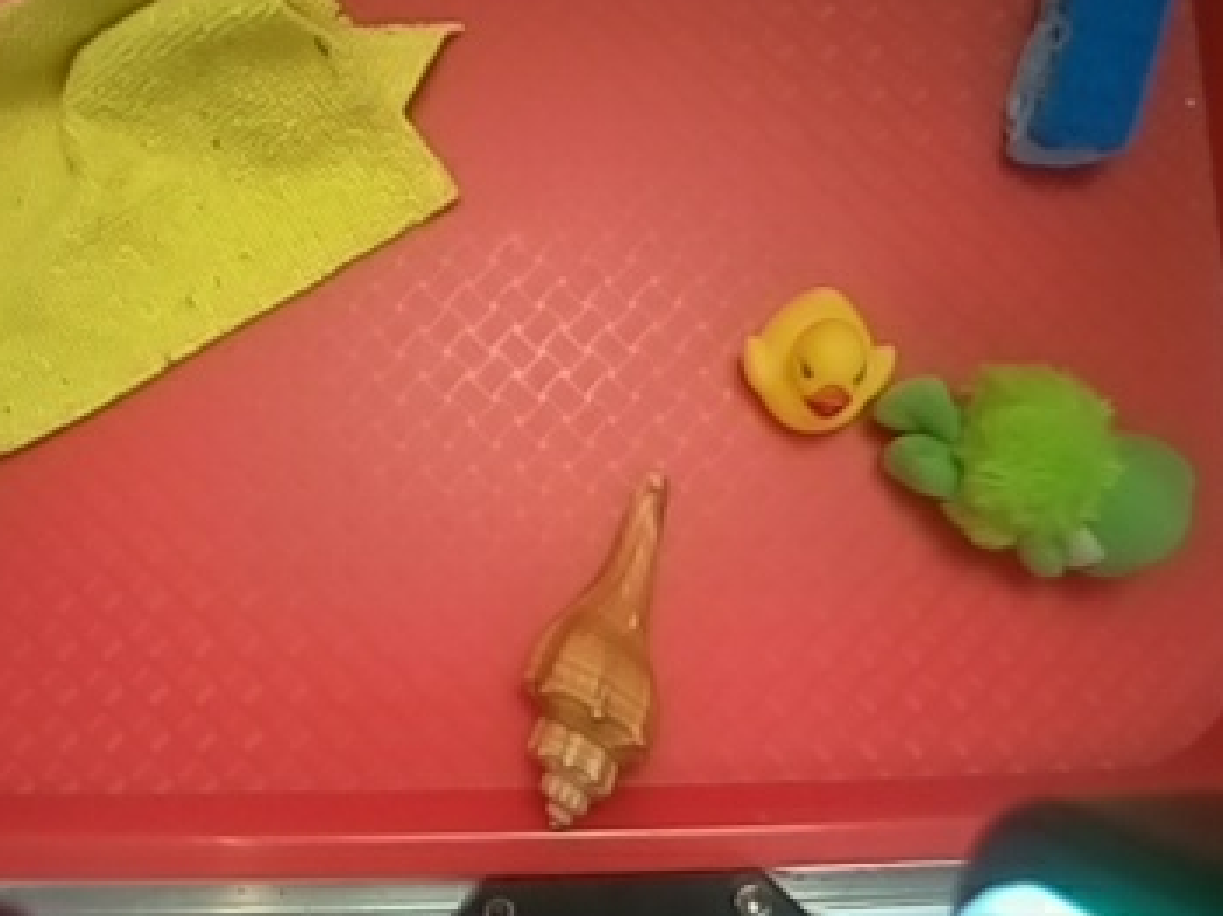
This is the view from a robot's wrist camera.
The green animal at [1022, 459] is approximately 4.3 cm in width.
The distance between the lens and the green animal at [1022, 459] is 25.7 cm.
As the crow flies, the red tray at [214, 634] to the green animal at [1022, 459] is 19.3 cm.
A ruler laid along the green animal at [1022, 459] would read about 7.2 cm.
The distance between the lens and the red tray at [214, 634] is 28.0 cm.
